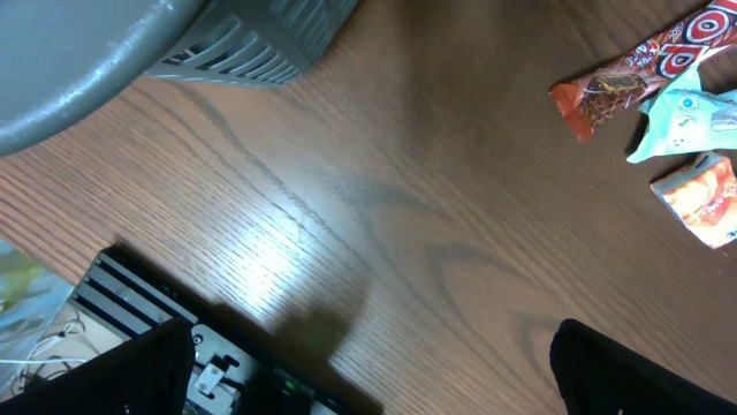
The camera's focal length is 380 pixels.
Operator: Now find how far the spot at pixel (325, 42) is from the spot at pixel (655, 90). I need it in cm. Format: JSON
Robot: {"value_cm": 26.1}
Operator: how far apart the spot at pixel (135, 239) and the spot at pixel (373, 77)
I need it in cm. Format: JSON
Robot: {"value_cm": 26.2}
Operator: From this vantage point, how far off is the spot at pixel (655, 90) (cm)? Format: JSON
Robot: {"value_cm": 29.3}
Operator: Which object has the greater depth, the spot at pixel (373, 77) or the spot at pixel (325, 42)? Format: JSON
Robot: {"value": "spot at pixel (373, 77)"}
